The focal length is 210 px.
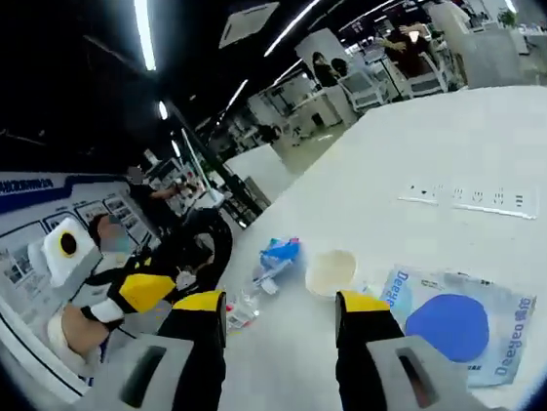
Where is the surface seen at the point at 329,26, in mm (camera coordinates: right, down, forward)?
(1341, -4356, 3478)

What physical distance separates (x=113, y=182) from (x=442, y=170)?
5.438 m

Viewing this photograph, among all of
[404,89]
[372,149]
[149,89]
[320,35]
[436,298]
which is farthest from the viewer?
[320,35]

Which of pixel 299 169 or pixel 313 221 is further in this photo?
pixel 299 169

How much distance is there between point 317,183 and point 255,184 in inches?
59.68

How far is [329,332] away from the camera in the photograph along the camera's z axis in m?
0.245

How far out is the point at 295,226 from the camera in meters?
0.531

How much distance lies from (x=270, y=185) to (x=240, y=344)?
1936 millimetres

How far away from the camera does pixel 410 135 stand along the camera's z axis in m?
0.479

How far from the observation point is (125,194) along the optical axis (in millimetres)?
3979

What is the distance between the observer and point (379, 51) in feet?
7.227

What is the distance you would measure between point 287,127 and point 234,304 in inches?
196.31

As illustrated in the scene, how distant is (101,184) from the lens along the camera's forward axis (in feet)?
10.771

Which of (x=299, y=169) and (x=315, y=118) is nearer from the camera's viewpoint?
(x=299, y=169)

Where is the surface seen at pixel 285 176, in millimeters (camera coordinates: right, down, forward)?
(130, -325, 2269)

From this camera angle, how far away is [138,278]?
13.2 centimetres

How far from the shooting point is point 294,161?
3.840 m

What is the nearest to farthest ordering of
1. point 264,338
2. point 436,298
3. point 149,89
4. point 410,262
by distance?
point 436,298, point 410,262, point 264,338, point 149,89

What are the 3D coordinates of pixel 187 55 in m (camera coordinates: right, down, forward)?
(-1.405, -2.411, 2.458)

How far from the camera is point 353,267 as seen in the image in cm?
21.8

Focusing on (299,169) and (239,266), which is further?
(299,169)

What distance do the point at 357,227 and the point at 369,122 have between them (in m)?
0.621

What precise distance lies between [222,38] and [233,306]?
3.414m
